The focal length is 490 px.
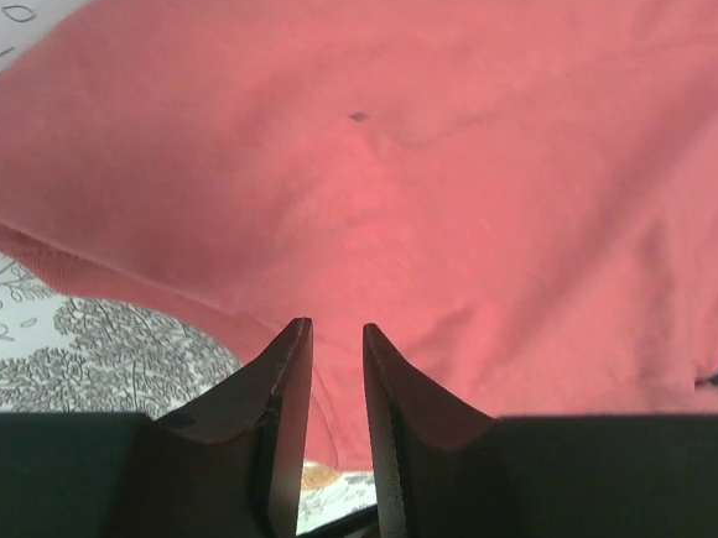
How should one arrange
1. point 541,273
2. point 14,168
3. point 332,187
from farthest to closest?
point 541,273
point 332,187
point 14,168

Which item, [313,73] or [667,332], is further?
[667,332]

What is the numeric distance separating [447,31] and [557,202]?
9.8 centimetres

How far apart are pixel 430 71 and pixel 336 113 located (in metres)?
0.036

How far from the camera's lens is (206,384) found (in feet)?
0.733

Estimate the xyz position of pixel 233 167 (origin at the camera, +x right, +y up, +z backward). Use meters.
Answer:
(-0.041, 0.033, -0.156)

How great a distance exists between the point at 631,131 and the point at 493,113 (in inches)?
2.79

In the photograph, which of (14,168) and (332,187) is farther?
(332,187)

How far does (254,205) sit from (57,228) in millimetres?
61

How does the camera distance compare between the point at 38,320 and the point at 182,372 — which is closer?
the point at 38,320

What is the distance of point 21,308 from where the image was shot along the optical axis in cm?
17.4

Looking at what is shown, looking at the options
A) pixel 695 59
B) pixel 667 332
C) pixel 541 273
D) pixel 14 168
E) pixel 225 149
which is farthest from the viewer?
pixel 667 332

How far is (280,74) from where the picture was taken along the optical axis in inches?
5.93

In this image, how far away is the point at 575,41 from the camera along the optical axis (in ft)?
0.585

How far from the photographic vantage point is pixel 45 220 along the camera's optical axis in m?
0.138

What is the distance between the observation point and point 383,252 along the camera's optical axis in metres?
0.206

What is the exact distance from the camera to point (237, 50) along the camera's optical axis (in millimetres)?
142

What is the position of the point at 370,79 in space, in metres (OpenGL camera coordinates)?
(0.004, 0.063, -0.163)

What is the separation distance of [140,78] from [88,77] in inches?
0.53

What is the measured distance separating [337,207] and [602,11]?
4.59 inches

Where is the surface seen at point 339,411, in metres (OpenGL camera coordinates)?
(-0.011, -0.078, -0.264)

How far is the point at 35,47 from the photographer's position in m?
0.126

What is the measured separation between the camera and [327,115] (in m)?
0.164
